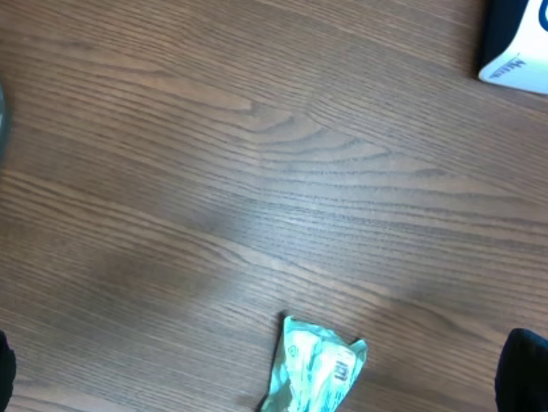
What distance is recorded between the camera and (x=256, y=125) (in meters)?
0.380

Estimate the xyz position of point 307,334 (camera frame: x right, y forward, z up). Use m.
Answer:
(0.027, 0.364, -0.107)

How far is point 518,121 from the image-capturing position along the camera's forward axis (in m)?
0.423

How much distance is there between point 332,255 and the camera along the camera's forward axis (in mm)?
389

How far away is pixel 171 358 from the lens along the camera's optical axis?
363 millimetres

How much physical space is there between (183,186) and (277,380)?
183 millimetres

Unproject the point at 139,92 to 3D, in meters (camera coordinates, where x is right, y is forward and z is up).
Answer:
(-0.116, 0.362, 0.098)

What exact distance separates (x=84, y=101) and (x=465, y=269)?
14.58 inches

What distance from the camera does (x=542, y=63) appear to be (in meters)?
0.371

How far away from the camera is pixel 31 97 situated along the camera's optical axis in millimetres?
346

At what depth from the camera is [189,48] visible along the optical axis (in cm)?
37.1

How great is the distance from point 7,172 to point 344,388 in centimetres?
33.3

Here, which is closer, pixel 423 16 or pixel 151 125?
pixel 151 125

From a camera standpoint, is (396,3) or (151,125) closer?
(151,125)

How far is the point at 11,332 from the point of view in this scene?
339 mm

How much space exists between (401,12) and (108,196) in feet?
1.022

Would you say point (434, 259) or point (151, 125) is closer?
point (151, 125)

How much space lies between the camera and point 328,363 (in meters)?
0.359

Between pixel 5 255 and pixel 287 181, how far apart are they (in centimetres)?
24.8

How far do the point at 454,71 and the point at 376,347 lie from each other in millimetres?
262

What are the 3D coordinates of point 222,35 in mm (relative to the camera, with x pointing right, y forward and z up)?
(-46, 376, 150)
